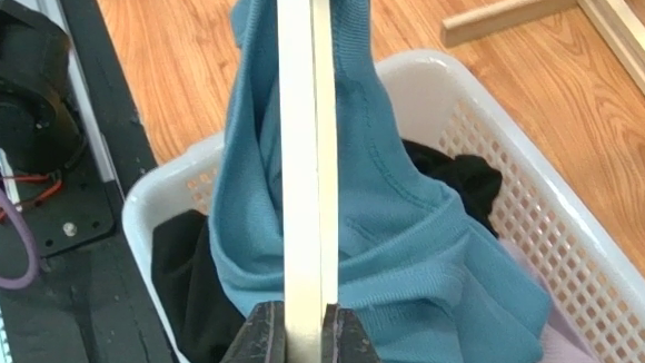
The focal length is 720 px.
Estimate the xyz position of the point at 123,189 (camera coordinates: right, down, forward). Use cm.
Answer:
(-17.2, 0.8, 61.6)

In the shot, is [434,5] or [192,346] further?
[434,5]

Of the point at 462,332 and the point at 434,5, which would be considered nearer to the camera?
the point at 462,332

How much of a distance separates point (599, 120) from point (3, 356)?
522 millimetres

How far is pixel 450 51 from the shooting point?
667mm

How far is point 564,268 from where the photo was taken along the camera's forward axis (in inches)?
18.91

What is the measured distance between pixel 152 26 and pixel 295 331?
0.628 meters

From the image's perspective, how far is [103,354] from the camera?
1.751ft

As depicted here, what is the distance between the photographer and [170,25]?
2.301 ft

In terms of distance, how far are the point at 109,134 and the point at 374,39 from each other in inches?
10.09

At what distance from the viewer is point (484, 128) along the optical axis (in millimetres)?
511

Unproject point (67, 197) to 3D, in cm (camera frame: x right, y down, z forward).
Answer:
(-21.5, 1.4, 59.7)

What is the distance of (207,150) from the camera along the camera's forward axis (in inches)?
19.60

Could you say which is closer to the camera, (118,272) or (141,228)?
(141,228)

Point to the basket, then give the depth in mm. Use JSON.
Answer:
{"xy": [634, 324], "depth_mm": 441}

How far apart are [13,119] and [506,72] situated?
0.413 meters

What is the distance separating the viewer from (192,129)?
25.20 inches

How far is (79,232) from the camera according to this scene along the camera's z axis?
22.83 inches
